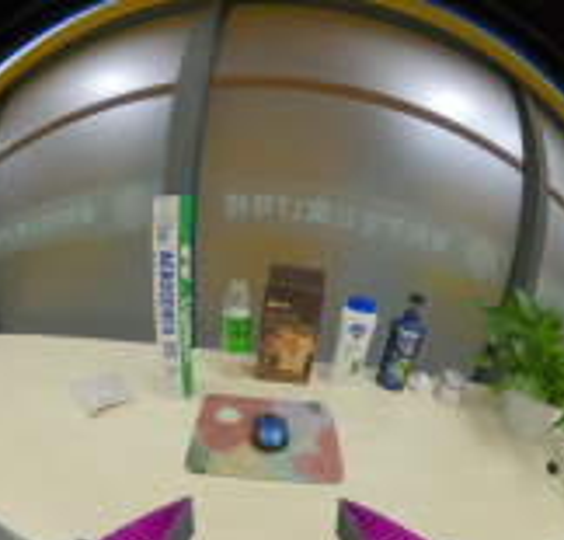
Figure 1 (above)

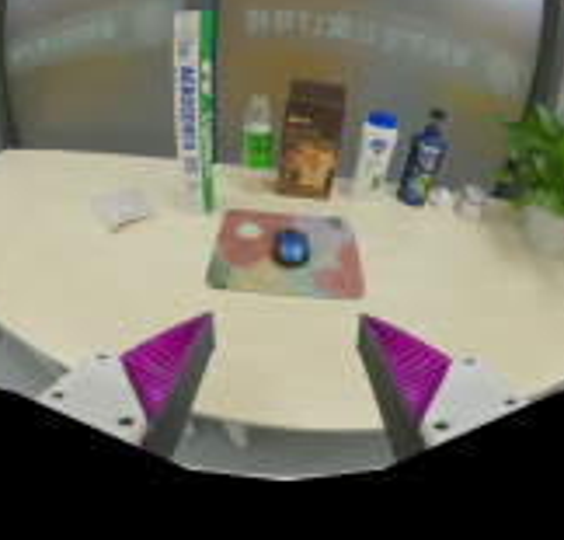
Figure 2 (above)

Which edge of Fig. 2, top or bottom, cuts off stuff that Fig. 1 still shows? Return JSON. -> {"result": "top"}
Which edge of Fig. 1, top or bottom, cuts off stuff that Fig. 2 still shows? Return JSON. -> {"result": "bottom"}
